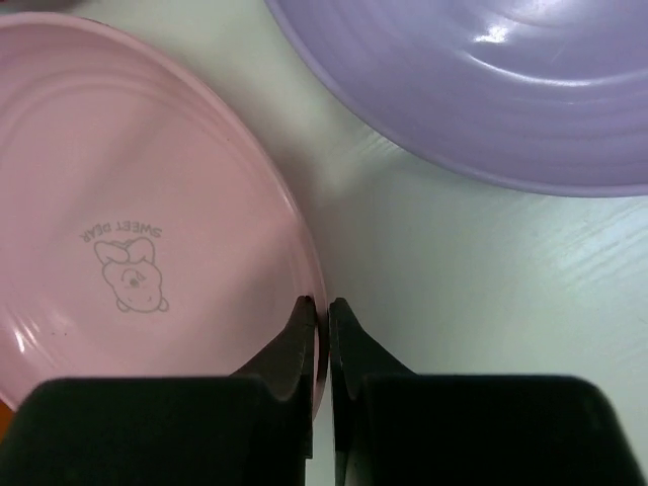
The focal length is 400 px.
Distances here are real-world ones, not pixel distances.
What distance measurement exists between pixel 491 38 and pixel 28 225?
0.650 feet

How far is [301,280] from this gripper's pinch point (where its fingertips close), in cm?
1.3

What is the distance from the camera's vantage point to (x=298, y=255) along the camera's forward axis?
147mm

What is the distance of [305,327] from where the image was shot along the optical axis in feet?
0.360

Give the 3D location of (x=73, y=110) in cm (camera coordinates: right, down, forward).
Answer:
(-9.6, -5.1, 14.7)

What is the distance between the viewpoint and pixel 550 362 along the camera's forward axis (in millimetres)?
150

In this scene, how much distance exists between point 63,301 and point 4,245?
35 mm

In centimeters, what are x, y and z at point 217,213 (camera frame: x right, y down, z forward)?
(-4.3, -1.3, 15.2)

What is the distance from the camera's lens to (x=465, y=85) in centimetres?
12.8

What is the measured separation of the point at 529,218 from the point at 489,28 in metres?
0.062

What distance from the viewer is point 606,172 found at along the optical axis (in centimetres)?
11.5

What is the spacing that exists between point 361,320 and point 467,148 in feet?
0.256

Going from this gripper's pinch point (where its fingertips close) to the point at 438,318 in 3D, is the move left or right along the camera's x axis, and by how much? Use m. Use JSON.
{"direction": "right", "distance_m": 0.045}

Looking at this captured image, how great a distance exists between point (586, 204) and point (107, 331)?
0.206 meters

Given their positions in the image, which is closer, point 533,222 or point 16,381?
point 533,222

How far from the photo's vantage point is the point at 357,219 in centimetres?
14.9

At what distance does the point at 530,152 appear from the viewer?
0.124 m

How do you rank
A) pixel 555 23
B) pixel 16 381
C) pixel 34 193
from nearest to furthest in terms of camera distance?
pixel 555 23 < pixel 34 193 < pixel 16 381

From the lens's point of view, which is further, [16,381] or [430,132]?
[16,381]

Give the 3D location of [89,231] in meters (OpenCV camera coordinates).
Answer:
(-0.103, -0.007, 0.169)

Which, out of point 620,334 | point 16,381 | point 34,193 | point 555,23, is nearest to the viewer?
point 555,23

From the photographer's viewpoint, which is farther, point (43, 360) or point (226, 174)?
point (43, 360)

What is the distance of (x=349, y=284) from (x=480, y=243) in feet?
0.168

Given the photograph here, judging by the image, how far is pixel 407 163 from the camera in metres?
0.140

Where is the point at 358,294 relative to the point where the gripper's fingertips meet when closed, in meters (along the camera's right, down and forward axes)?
(0.014, -0.003, 0.010)

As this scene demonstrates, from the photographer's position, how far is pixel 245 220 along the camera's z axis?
5.89 inches

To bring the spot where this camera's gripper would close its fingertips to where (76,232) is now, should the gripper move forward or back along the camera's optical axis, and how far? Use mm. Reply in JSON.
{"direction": "forward", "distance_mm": 22}
